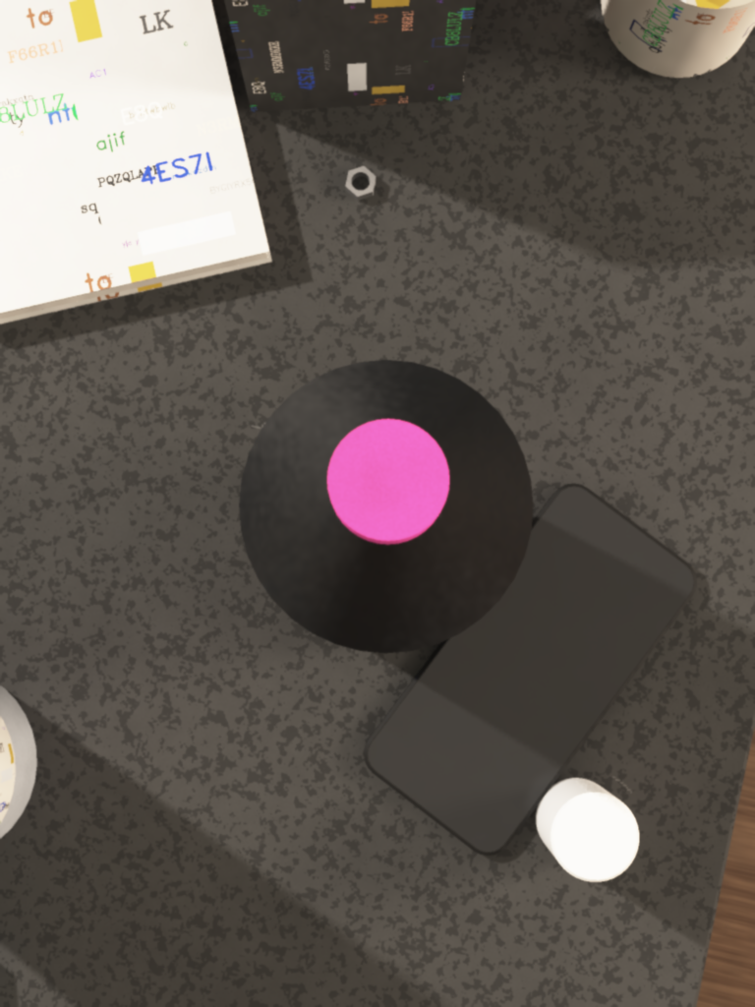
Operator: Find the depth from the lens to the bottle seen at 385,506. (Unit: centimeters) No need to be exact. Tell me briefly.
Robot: It's 36 cm away.
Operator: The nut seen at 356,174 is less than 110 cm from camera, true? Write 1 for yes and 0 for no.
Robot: 1
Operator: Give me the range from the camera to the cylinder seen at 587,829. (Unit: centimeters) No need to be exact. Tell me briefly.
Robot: It's about 60 cm away.
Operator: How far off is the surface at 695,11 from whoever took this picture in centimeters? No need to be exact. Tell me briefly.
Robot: Around 61 cm.
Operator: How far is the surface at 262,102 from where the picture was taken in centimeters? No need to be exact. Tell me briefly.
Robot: It's 67 cm away.
